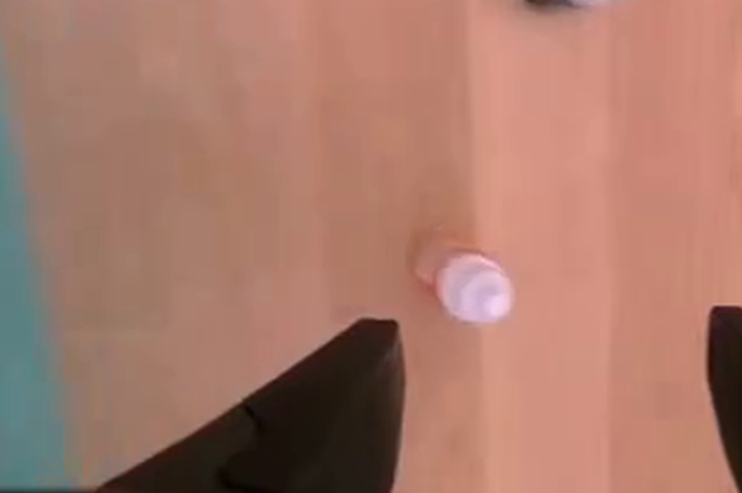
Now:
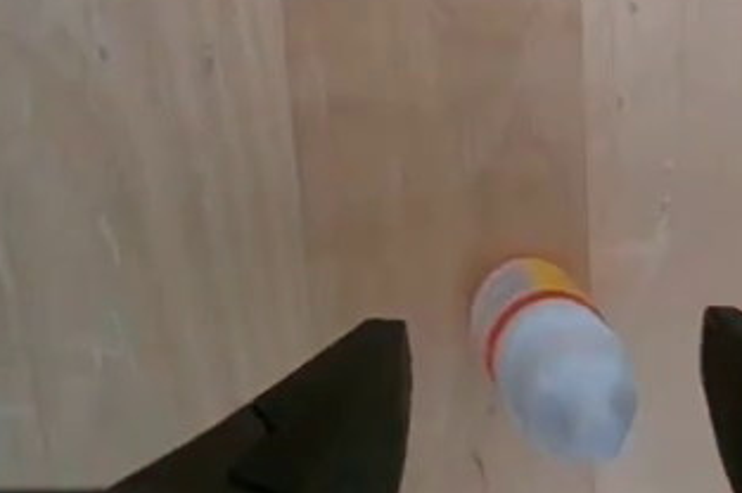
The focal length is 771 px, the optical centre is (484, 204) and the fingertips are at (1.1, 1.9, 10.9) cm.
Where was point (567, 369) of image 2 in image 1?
[475, 288]
